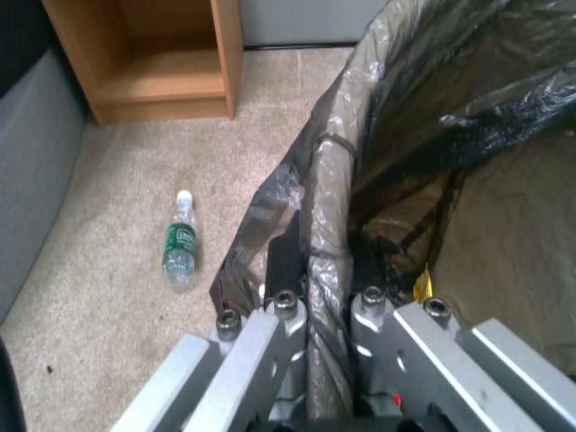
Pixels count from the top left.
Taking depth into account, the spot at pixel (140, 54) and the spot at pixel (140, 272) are 24.2 inches apart.
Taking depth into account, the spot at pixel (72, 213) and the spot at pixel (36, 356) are 10.0 inches apart.
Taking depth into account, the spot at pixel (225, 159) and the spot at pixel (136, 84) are 13.2 inches apart.
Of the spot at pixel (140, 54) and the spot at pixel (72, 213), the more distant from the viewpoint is the spot at pixel (140, 54).
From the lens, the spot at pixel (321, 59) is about 40.2 inches away.
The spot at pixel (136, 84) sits 33.1 inches from the camera.
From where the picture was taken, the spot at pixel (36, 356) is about 19.3 inches away.
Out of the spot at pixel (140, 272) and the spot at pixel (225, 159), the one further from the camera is the spot at pixel (225, 159).
